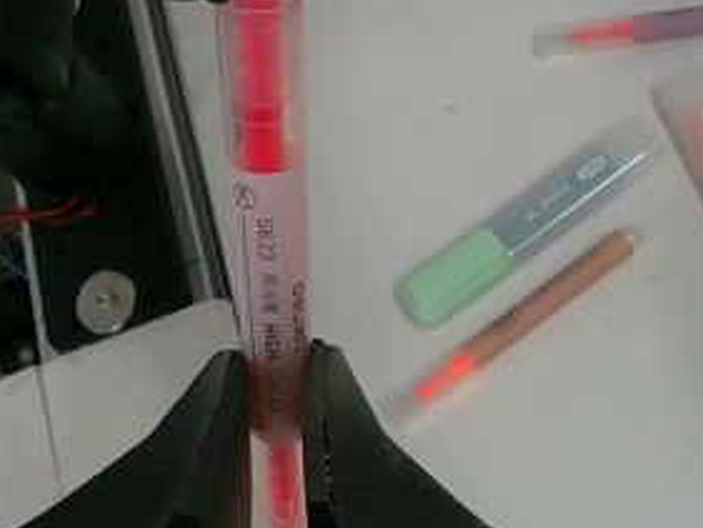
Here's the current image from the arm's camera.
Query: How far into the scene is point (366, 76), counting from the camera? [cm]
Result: roughly 44.8 cm
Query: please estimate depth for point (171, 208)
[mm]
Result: roughly 451 mm
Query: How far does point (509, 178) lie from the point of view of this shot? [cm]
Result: roughly 41.3 cm
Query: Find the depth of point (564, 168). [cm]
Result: roughly 40.7 cm
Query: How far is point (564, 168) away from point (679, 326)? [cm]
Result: roughly 7.9 cm
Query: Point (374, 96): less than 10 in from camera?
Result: no
